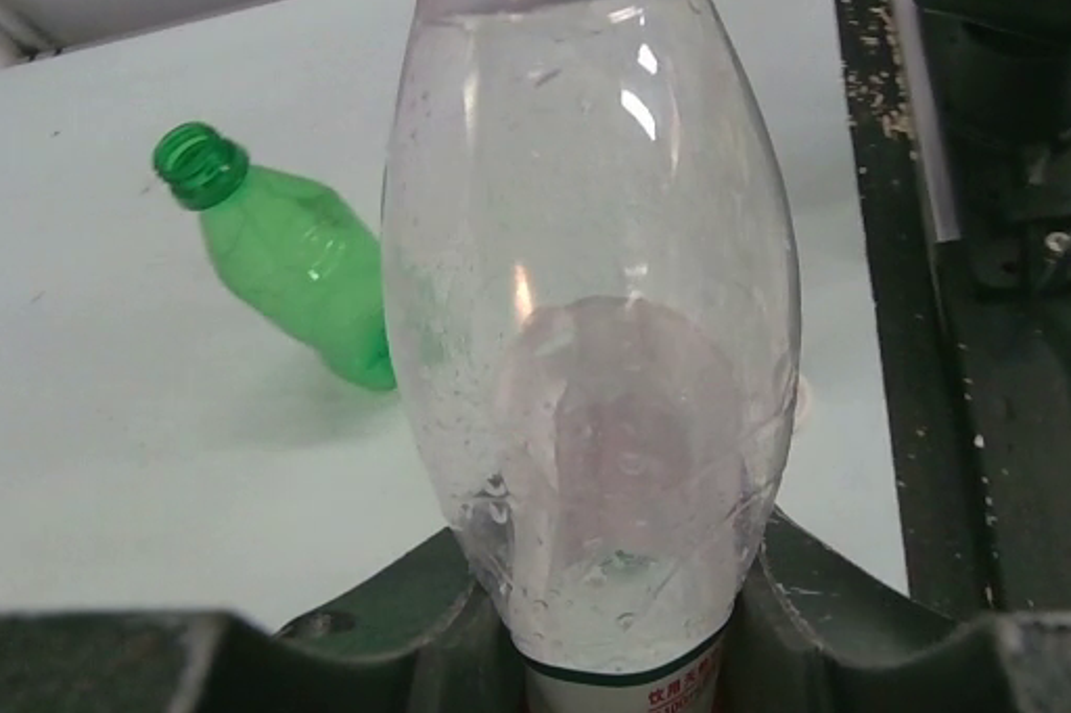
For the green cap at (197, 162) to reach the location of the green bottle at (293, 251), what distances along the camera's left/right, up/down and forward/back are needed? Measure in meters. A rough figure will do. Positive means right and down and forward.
0.02, 0.03, 0.03

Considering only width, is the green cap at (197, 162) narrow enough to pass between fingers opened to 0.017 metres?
Nope.

